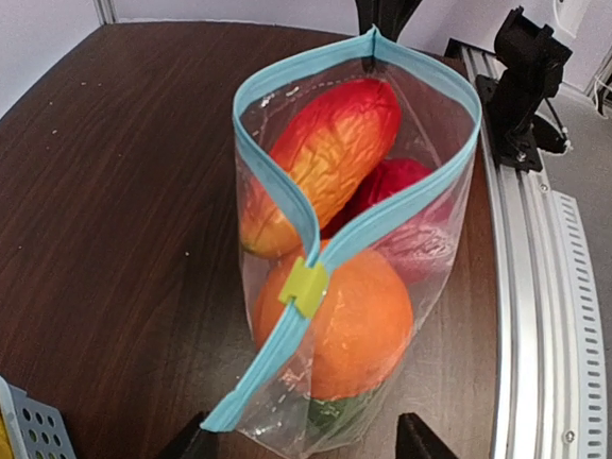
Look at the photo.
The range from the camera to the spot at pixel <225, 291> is 27.6 cm.
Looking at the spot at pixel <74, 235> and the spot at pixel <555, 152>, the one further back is the spot at pixel <555, 152>.
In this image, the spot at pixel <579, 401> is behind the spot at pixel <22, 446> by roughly 10.0 cm.
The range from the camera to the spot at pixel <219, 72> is 45.4 cm.
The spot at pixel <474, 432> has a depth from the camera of 21.8 cm.
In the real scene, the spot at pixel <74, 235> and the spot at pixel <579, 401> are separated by 49.3 cm, point to point.
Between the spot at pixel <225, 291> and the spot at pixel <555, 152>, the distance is 45.3 cm.
